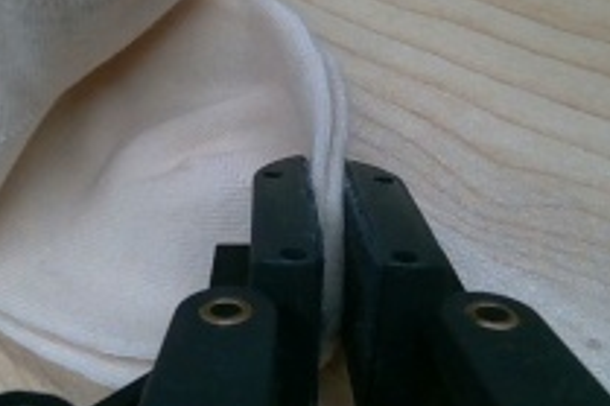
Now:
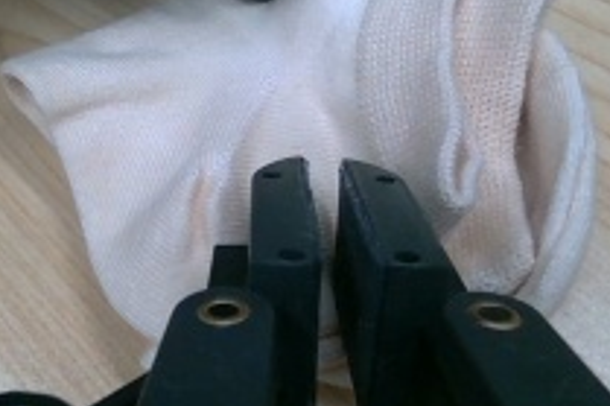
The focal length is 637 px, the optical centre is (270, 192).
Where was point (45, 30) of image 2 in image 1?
out of view
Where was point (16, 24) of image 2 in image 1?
out of view
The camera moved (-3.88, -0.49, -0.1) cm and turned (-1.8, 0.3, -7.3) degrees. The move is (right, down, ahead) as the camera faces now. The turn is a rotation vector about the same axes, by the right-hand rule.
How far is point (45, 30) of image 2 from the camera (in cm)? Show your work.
Same point in image 1: out of view, so can't triangulate
Depth ≈ 14.9 cm
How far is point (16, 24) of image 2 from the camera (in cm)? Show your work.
Same point in image 1: out of view, so can't triangulate
Depth ≈ 15.0 cm
